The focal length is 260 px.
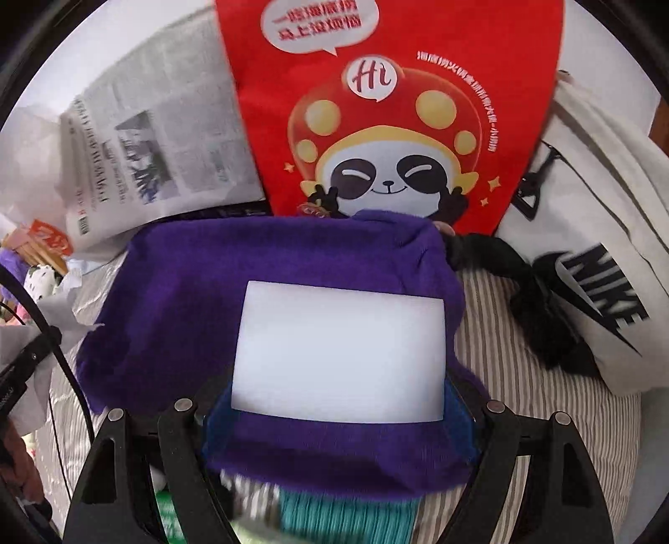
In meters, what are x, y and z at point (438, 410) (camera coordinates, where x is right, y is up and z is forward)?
(0.037, -0.047, 0.082)

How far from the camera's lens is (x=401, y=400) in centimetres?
8.3

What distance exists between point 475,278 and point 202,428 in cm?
24.2

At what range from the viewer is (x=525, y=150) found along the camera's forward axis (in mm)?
138

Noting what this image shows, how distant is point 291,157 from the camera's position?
0.189 metres

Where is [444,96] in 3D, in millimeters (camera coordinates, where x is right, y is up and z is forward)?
(69, 123, 125)

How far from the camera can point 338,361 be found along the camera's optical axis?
89 millimetres

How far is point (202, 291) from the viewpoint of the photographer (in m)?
0.231

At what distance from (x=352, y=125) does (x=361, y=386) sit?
0.542ft

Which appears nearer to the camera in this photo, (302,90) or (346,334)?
(346,334)

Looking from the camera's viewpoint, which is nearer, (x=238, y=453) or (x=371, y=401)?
(x=371, y=401)

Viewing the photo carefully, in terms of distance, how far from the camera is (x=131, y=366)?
192 millimetres

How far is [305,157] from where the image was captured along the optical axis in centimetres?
18.7

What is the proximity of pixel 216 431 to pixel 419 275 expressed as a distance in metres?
0.173

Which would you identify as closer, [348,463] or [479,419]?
[479,419]

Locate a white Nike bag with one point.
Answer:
(594,234)

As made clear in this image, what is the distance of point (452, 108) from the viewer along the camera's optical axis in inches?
5.14

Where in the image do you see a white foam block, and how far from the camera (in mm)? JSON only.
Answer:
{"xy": [339, 352], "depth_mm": 90}

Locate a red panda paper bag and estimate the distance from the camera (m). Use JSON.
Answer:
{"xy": [389, 126], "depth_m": 0.153}

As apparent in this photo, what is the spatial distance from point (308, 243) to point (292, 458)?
0.180 meters

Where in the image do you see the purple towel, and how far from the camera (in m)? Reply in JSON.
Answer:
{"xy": [188, 293], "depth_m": 0.231}
